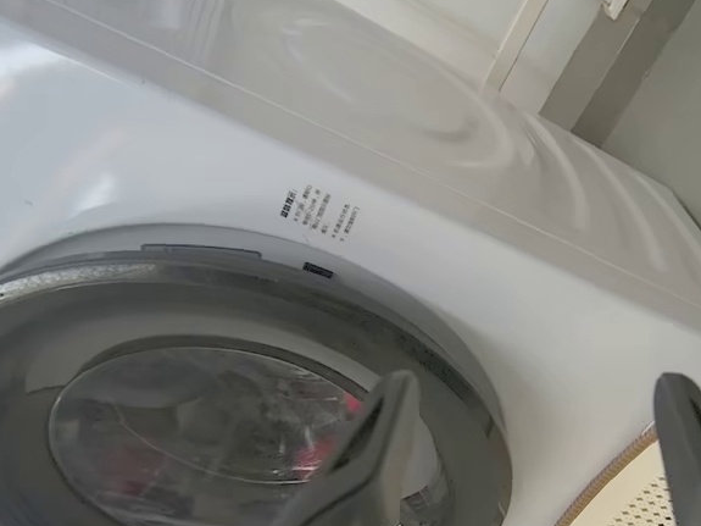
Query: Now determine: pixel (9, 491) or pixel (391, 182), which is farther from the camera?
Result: Pixel (9, 491)
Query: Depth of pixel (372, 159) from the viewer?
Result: 18.4 inches
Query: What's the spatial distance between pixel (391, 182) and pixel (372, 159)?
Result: 1.1 inches
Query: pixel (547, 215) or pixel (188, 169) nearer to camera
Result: Pixel (188, 169)
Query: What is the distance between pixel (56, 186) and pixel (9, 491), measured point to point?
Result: 11.8 inches
